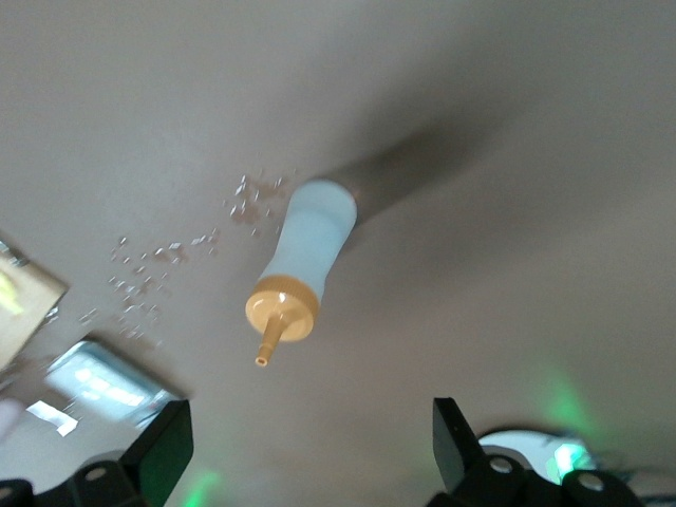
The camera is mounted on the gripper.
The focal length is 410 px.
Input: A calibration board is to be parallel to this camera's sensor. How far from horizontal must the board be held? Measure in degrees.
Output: 39
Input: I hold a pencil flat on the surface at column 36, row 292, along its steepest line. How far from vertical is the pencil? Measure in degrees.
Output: 87
